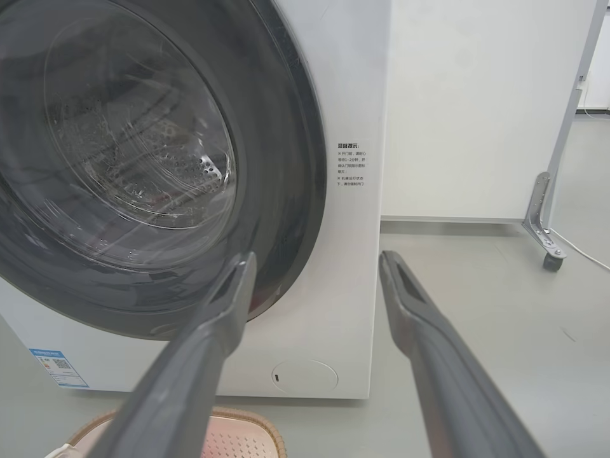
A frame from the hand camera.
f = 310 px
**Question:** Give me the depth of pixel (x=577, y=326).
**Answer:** Around 66 cm.

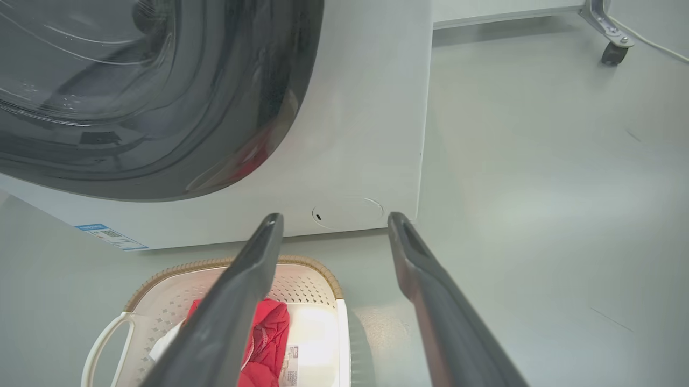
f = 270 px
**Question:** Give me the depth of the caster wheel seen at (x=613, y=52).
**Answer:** Around 62 cm.

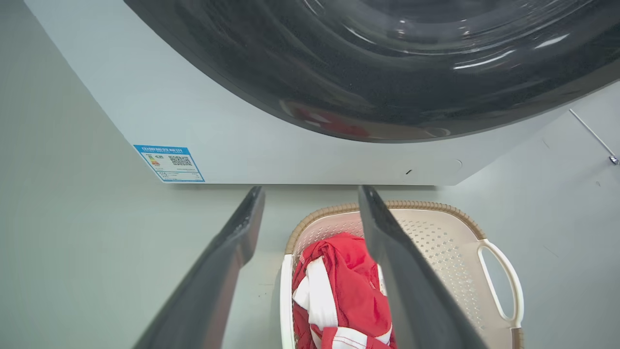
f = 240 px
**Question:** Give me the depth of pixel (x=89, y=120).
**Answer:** Around 47 cm.

